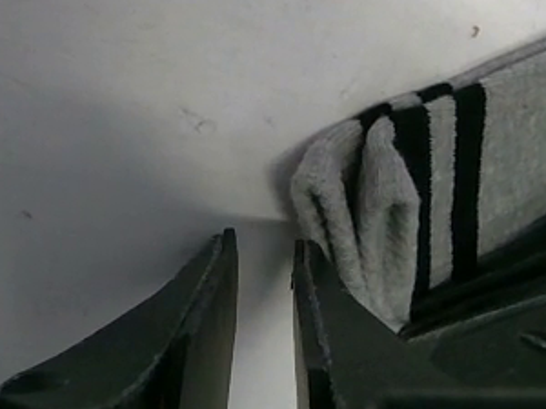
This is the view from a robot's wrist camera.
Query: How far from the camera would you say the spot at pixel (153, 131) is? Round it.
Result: Roughly 13 centimetres.
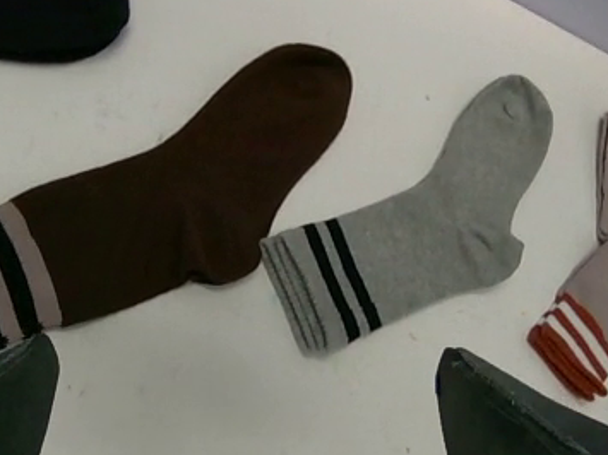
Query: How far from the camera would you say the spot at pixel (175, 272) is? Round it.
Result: Roughly 38 centimetres.
